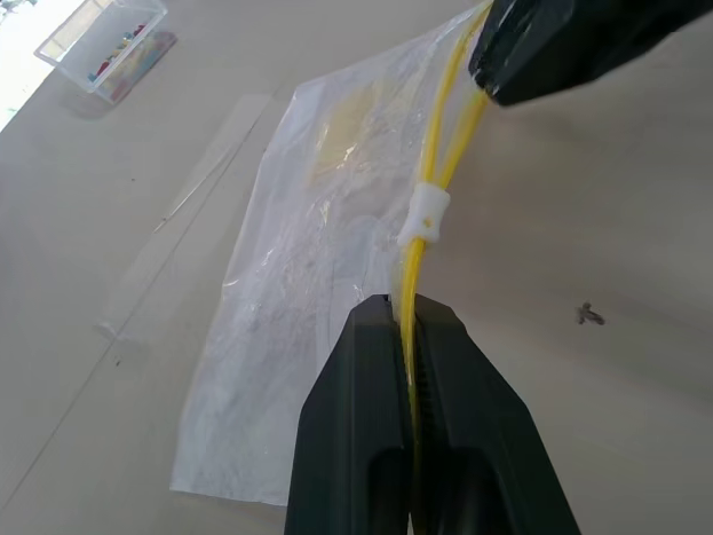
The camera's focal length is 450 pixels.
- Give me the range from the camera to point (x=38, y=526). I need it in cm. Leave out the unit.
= 20.7
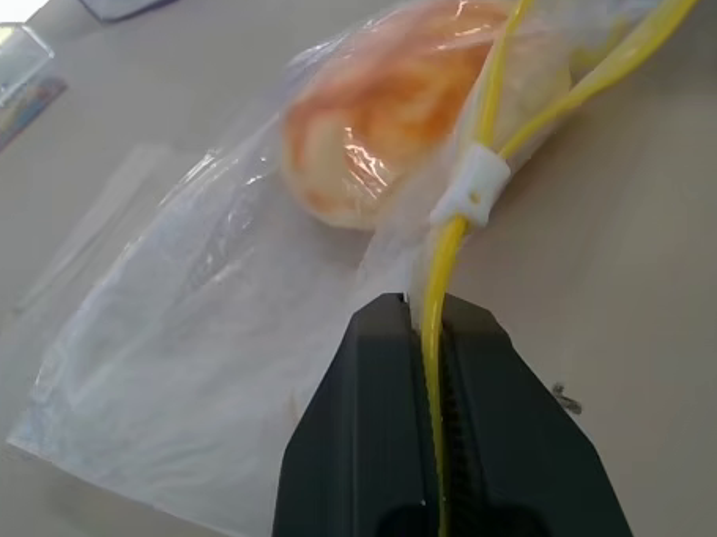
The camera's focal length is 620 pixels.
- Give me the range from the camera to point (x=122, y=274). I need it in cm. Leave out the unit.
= 23.1
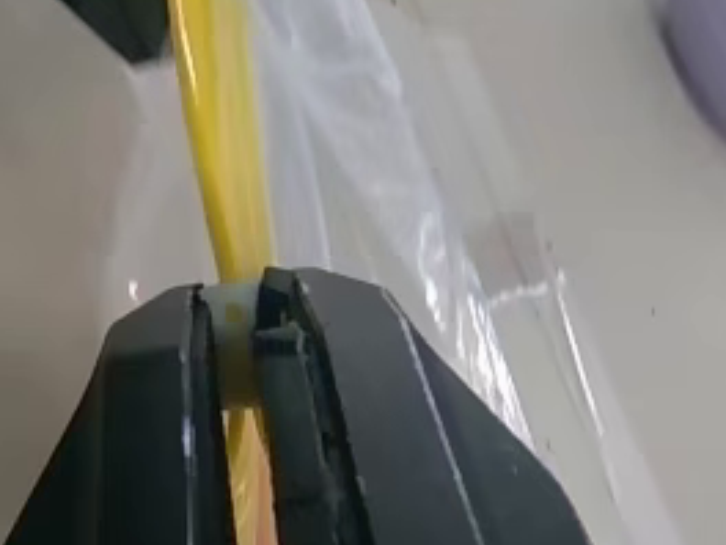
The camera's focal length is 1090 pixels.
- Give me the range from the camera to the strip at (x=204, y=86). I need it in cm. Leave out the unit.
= 10.1
